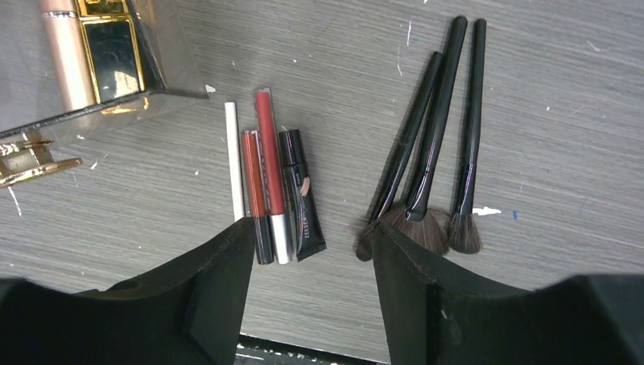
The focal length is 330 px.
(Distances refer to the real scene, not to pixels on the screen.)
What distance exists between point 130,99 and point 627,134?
339 millimetres

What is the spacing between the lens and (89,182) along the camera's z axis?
0.829ft

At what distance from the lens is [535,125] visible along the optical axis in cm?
25.2

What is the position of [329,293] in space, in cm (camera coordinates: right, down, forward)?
(0.9, 8.9, 27.3)

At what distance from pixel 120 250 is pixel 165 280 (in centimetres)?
22.4

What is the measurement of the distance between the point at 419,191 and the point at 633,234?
190 mm

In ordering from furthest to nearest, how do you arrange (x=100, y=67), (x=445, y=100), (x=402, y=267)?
(x=445, y=100) → (x=100, y=67) → (x=402, y=267)

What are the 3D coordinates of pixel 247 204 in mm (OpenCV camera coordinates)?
(-55, 14, 258)

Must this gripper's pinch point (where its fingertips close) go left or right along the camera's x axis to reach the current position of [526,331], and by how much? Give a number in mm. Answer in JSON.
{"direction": "right", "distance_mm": 32}

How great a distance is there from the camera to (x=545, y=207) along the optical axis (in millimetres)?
264

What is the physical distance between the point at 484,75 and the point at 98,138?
295mm

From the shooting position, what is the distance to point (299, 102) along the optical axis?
0.246 meters

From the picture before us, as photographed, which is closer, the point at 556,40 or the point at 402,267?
the point at 402,267

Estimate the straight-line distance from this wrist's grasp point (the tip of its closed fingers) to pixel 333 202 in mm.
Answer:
111

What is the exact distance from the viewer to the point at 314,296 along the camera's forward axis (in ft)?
0.898

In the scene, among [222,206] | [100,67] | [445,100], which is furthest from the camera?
[222,206]

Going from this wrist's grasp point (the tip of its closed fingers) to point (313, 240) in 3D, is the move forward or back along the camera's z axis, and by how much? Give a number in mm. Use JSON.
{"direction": "forward", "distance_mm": 103}

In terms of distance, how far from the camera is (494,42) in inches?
9.49

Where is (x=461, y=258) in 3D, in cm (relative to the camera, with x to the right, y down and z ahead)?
(11.8, 5.9, 27.0)

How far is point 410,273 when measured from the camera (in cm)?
8.9

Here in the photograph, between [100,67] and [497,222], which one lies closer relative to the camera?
[100,67]

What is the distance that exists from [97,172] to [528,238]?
34.8 centimetres

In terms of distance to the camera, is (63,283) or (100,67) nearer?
(100,67)

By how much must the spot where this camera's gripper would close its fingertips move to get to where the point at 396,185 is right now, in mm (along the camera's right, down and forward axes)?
(62, -19, 101)

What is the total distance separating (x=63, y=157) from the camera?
0.817 feet

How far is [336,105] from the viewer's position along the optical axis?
24.6 centimetres

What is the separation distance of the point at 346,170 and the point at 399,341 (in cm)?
16.5
